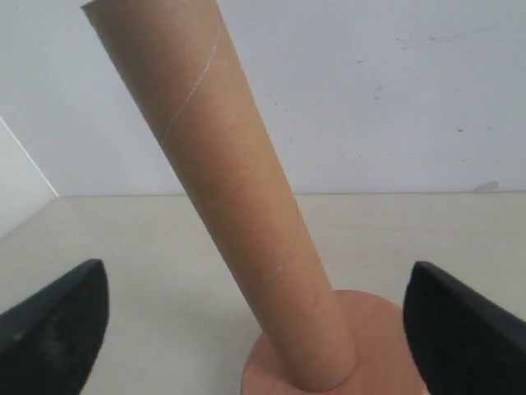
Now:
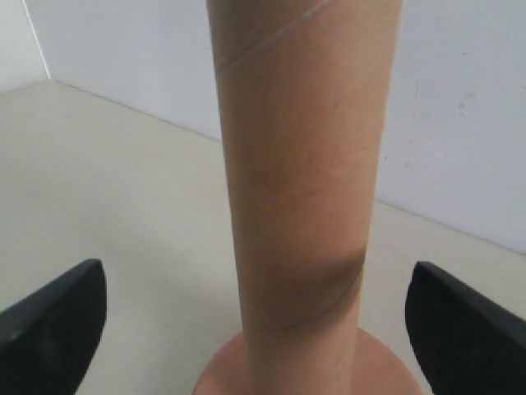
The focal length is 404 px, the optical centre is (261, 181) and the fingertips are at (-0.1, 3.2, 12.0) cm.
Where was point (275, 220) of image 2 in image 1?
[223, 214]
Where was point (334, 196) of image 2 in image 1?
[250, 187]
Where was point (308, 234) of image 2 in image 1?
[247, 215]
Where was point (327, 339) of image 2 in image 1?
[296, 283]
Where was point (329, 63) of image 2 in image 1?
[210, 118]
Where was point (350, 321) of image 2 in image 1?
[311, 267]
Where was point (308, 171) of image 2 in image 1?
[228, 178]
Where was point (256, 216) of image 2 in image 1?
[213, 216]
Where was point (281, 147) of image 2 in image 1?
[206, 171]
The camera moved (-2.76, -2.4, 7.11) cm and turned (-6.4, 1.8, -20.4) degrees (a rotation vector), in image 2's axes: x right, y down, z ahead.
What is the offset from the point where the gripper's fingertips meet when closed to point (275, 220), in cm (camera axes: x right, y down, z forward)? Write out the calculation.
In image 1: (223, 214)
Lens distortion: small
Without the rotation = (223, 214) rotated by (6.4, -1.8, 20.4) degrees = (209, 152)
Shift in y = 152 - 220 = -68 px
Pixels from centre = 152 - 181 = -29 px
Depth = (focal length * move down - pixels from centre * move ahead) / shift = (404 * (-2.4) - (-29) * 7.11) / (-68) = (-969.6 - (-206.19)) / (-68) = -763.41 / (-68) = 11.2 cm
Right of the camera = (x - centre x) * depth / focal length = (275 - 261) * 11.2 / 404 = 0.4 cm
Down from the camera = (y - centre y) * depth / focal length = (220 - 181) * 11.2 / 404 = 1.1 cm
From the fingertips = (right, down, depth) - fingertips = (0.4, 1.1, 11.2) - (-0.1, 3.2, 12.0) = (0.5, -2.1, -0.8) cm
Would closing now pinch that exact spot? no
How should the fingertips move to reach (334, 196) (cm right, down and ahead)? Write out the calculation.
In image 1: (250, 187)
Lens distortion: small
Without the rotation = (250, 187) rotated by (6.4, -1.8, 20.4) degrees = (244, 136)
Shift in x = 244 - 334 = -90 px
Pixels from centre = 244 - 261 = -17 px
Depth = (focal length * move right - pixels from centre * move ahead) / shift = (404 * (-2.76) - (-17) * 7.11) / (-90) = (-1115.04 - (-120.87)) / (-90) = -994.17 / (-90) = 11.0 cm
Right of the camera = (x - centre x) * depth / focal length = (334 - 261) * 11.0 / 404 = 2.0 cm
Down from the camera = (y - centre y) * depth / focal length = (196 - 181) * 11.0 / 404 = 0.4 cm
From the fingertips = (right, down, depth) - fingertips = (2.0, 0.4, 11.0) - (-0.1, 3.2, 12.0) = (2.1, -2.8, -1.0) cm
Would closing now pinch that exact spot? no
